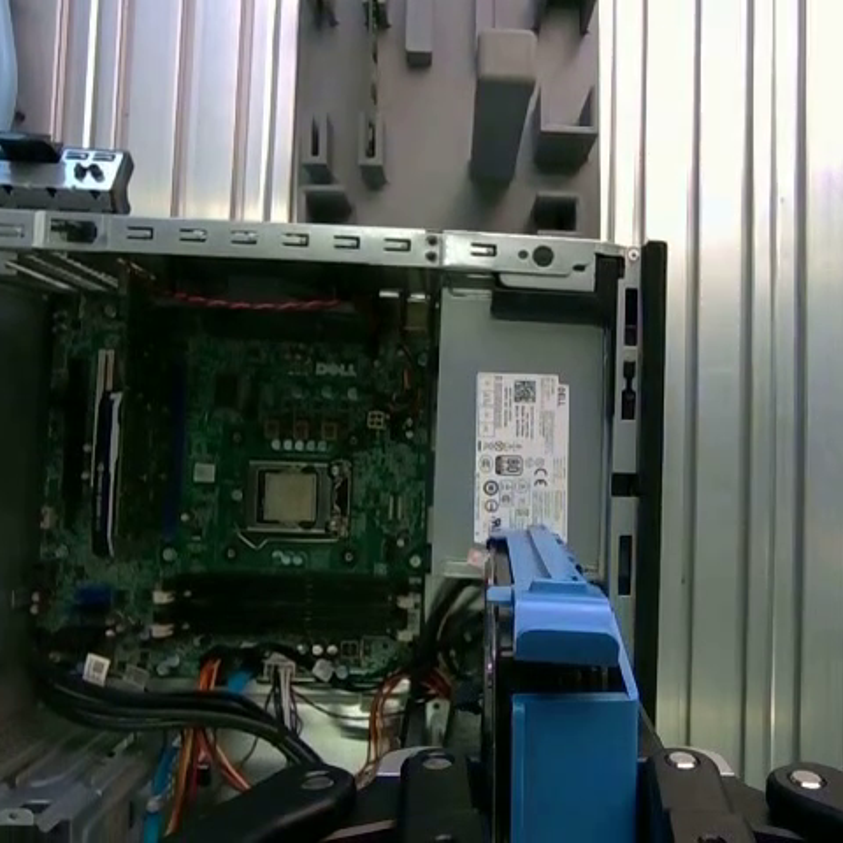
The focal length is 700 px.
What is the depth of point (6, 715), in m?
0.41
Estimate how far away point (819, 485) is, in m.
0.49
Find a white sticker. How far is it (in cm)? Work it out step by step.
Location: (522, 408)
Endpoints: (477, 458), (568, 460)
Size in the image = sqrt((568 - 477)^2 + (460 - 458)^2) = 91 px
Physical size: about 4.2 cm
Depth = focal length * physical size / size in the image = 700 * 4.2 / 91 = 32.3 cm
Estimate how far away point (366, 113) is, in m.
0.47
